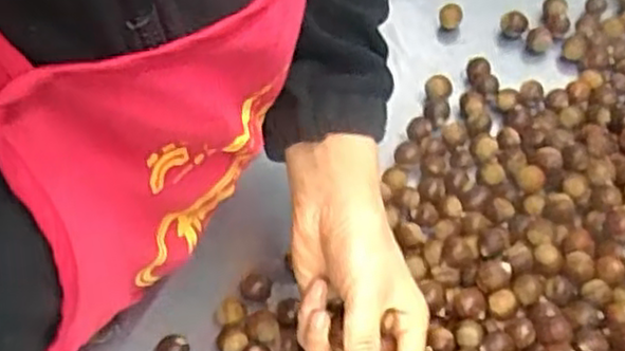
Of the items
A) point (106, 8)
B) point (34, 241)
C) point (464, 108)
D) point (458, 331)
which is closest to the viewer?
point (106, 8)

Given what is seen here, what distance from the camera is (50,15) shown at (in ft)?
0.788

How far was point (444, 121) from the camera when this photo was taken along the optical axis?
0.647 m

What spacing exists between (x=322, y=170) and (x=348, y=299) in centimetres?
8.1

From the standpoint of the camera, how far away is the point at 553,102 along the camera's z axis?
0.653 meters

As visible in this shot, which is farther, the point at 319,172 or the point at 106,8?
the point at 319,172

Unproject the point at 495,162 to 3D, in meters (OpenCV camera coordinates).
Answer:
(0.150, -0.011, 0.619)

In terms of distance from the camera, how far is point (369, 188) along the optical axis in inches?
18.11

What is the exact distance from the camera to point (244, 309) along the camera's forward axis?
1.852 ft

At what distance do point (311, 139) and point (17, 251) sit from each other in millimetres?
221

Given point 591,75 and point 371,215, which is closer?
point 371,215

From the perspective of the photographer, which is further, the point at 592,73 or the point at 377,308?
the point at 592,73

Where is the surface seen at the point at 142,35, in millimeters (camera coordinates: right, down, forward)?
(-58, -48, 264)

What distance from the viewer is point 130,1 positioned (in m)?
0.253

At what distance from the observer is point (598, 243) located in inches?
22.20

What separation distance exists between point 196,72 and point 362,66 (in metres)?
0.192

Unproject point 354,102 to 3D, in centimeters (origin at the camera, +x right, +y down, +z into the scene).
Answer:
(2.6, -4.5, 46.5)

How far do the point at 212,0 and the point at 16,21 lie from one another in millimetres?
68

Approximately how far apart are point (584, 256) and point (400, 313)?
0.568 ft

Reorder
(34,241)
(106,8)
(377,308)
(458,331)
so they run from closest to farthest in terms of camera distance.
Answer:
1. (106,8)
2. (34,241)
3. (377,308)
4. (458,331)

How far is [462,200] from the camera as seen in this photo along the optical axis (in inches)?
23.71

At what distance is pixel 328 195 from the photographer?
1.510 ft

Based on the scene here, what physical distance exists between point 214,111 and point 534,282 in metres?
0.312
